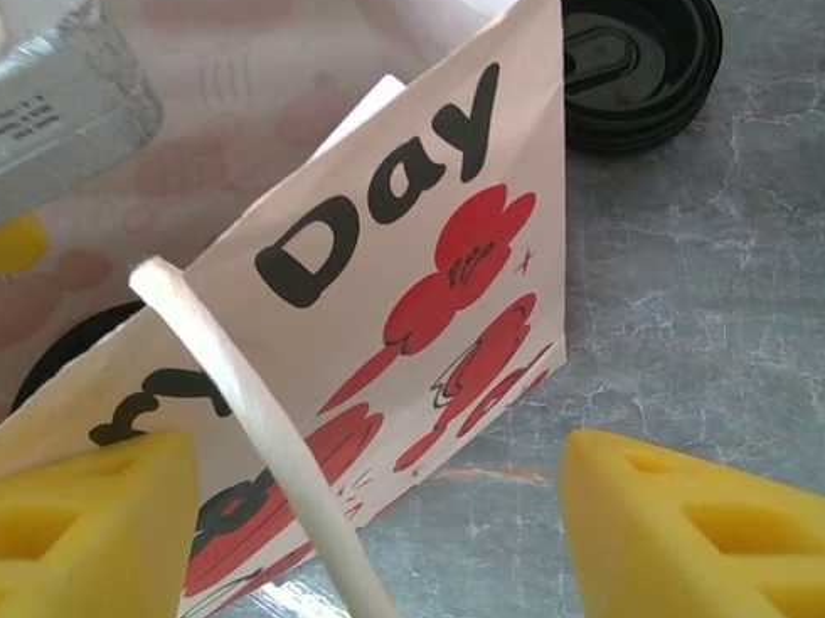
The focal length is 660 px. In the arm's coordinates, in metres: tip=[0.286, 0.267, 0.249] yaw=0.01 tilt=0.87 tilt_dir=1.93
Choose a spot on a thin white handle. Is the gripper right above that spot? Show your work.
Thin white handle: at (157, 280)
Going straight down, the gripper lands at: (378, 459)
Gap right in the picture: about -0.010 m
Gap up in the picture: about 0.018 m
Picture right, in the arm's axes = (cos(yaw), sin(yaw)) = (cos(0.01), sin(0.01)) = (1.000, 0.010)
Picture up, in the arm's axes = (-sin(yaw), cos(yaw)) = (-0.010, 1.000)
Move = gap right * picture right + gap up * picture up = -0.010 * (1.000, 0.010) + 0.018 * (-0.010, 1.000) = (-0.010, 0.018) m
Goal = tip + move = (0.286, 0.267) + (-0.010, 0.018) = (0.276, 0.285) m
Distance to move = sqrt((-0.010)^2 + 0.018^2) = 0.021 m
Lined up (within 0.02 m)? 0.021 >= 0.02, so no
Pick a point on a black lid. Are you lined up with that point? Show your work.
Black lid: at (644, 39)
Going straight down, the gripper lands at: (378, 459)
Gap right in the picture: about 0.055 m
Gap up in the picture: about 0.178 m
Picture right, in the arm's axes = (cos(yaw), sin(yaw)) = (cos(0.01), sin(0.01)) = (1.000, 0.010)
Picture up, in the arm's axes = (-sin(yaw), cos(yaw)) = (-0.010, 1.000)
Move = gap right * picture right + gap up * picture up = 0.055 * (1.000, 0.010) + 0.178 * (-0.010, 1.000) = (0.053, 0.179) m
Goal = tip + move = (0.286, 0.267) + (0.053, 0.179) = (0.339, 0.446) m
Distance to move = sqrt(0.053^2 + 0.179^2) = 0.187 m
Lined up (within 0.02 m)? 0.187 >= 0.02, so no
